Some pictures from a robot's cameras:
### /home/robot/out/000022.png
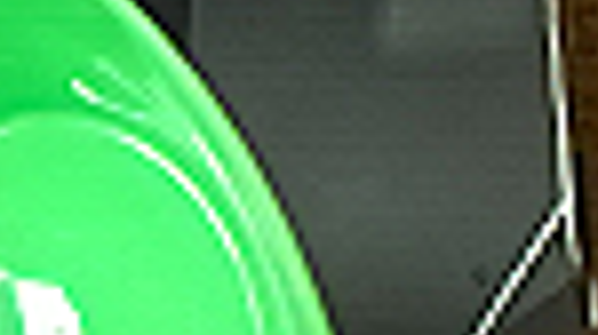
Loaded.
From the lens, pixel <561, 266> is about 41.6 cm away.
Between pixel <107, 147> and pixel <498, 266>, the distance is 29.5 cm.
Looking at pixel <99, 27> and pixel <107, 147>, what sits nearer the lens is pixel <99, 27>.
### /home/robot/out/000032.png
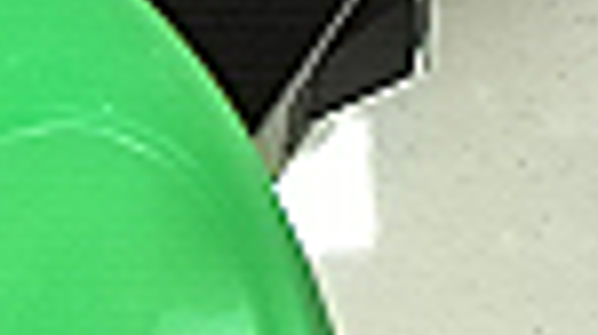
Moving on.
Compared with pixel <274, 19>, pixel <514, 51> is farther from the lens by 30.7 cm.
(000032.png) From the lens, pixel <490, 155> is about 70.5 cm away.
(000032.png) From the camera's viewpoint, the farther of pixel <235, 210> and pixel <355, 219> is pixel <355, 219>.
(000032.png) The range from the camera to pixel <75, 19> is 13.9 cm.
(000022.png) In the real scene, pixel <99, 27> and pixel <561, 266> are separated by 34.2 cm, point to point.
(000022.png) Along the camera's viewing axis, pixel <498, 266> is 41.3 cm out.
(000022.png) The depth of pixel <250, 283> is 15.2 cm.
